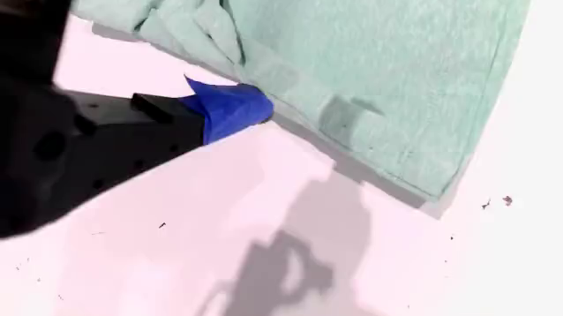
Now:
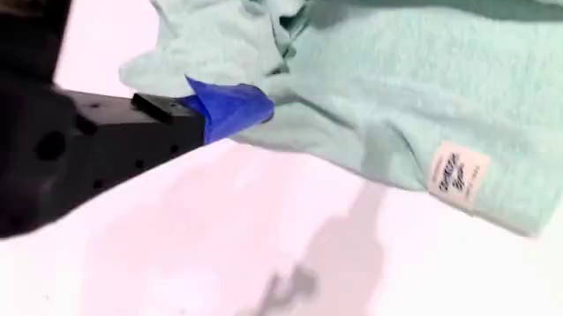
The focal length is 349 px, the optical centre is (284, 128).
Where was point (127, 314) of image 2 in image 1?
[84, 260]
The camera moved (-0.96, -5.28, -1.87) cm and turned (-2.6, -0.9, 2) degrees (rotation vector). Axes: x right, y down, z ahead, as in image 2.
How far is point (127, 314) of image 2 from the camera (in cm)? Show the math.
Match in image 1: (84, 260)
Lens distortion: small
With the camera's turn undone = (84, 260) rotated by (2.6, 0.9, -2) degrees = (99, 248)
Parallax in y = 248 - 314 = -66 px
Pixels from centre = 248 - 128 = 120 px
Depth = (focal length * move down - pixels from centre * move ahead) / parallax = (349 * (-5.28) - 120 * (-1.87)) / (-66) = (-1842.72 - (-224.4)) / (-66) = -1618.32 / (-66) = 24.5 cm
